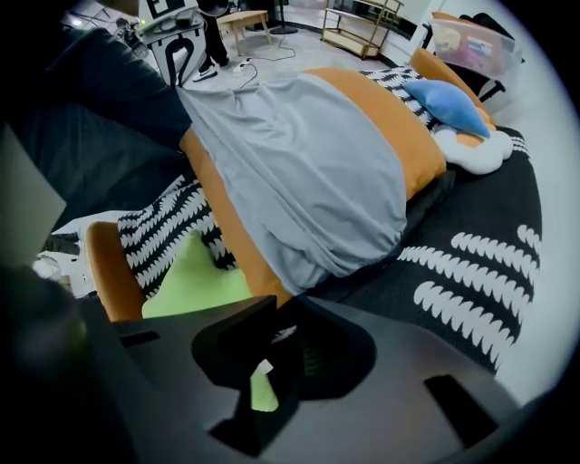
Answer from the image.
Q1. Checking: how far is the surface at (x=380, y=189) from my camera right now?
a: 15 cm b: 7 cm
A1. a

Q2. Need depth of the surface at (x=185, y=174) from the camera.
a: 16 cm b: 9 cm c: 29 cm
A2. c

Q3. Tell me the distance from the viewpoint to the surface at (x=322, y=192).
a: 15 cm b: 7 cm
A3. a

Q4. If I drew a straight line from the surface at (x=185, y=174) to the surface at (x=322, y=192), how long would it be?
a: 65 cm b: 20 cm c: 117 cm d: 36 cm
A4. d

